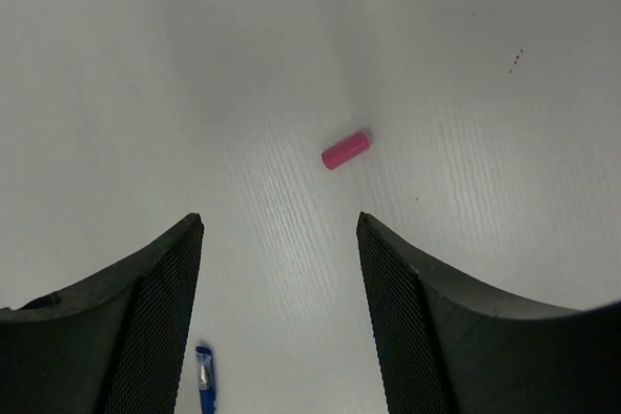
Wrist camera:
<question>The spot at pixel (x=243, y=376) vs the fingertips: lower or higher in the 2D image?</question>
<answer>Lower</answer>
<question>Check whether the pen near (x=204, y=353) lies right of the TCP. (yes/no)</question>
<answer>No</answer>
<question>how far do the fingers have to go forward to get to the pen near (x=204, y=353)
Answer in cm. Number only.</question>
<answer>1.7</answer>
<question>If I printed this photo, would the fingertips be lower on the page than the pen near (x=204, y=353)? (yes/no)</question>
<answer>No</answer>
